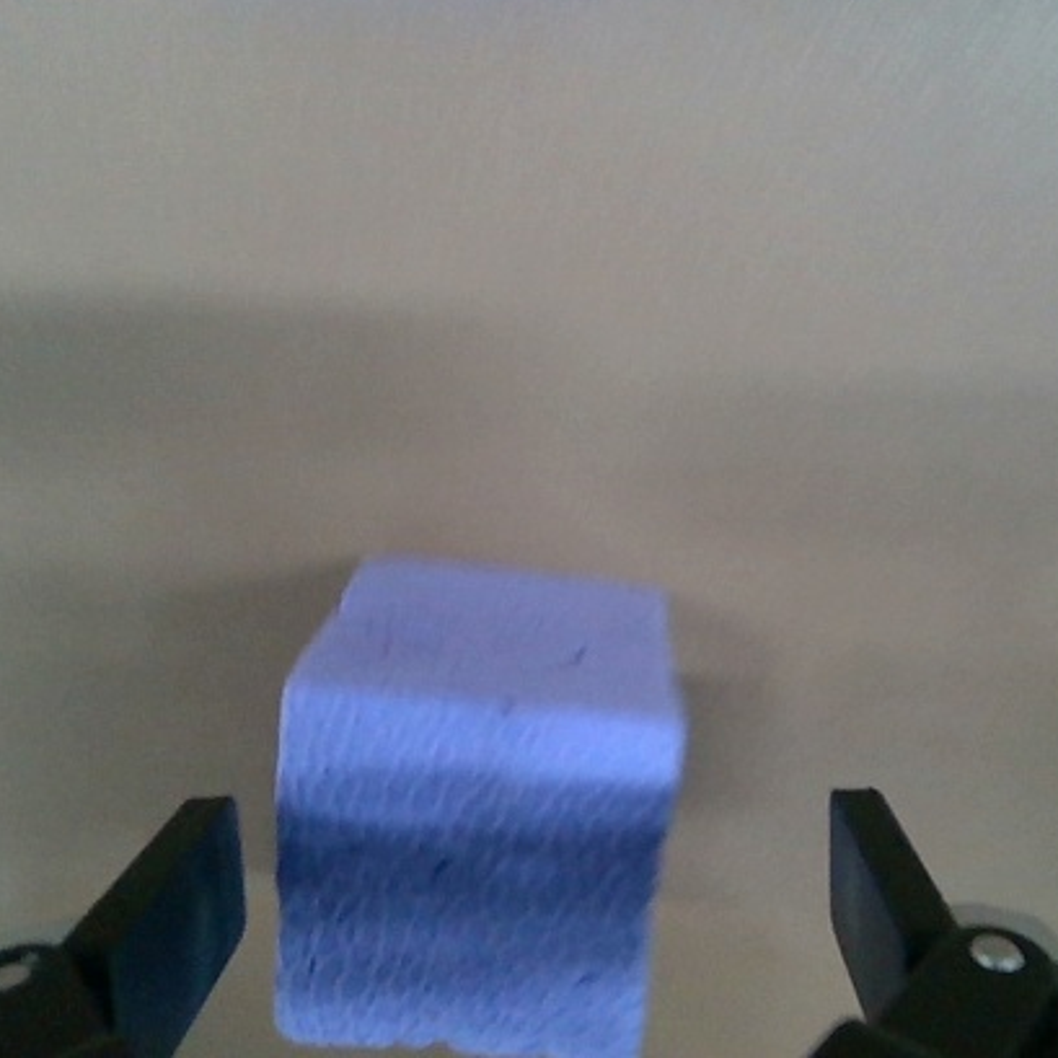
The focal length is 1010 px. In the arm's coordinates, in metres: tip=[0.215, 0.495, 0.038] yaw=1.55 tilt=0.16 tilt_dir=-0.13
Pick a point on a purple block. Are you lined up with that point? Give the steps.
Purple block: pixel (477, 826)
Going straight down, the gripper lands at: (540, 805)
Offset right in the picture: about -0.006 m
Offset up in the picture: about 0.013 m, ignoring height (the point only appears below the landing spot because of the viewpoint)
Picture right, in the arm's axes = (cos(yaw), sin(yaw)) = (cos(1.55), sin(1.55)) = (0.021, 1.000)
Picture up, in the arm's axes = (-sin(yaw), cos(yaw)) = (-1.000, 0.021)
Move = offset right * picture right + offset up * picture up = -0.006 * (0.021, 1.000) + 0.013 * (-1.000, 0.021) = (-0.013, -0.006) m
Goal = tip + move = (0.215, 0.495) + (-0.013, -0.006) = (0.202, 0.489) m
Length of the move = sqrt((-0.013)^2 + (-0.006)^2) = 0.014 m
Lined up (within 0.02 m)? 0.014 < 0.02, so yes
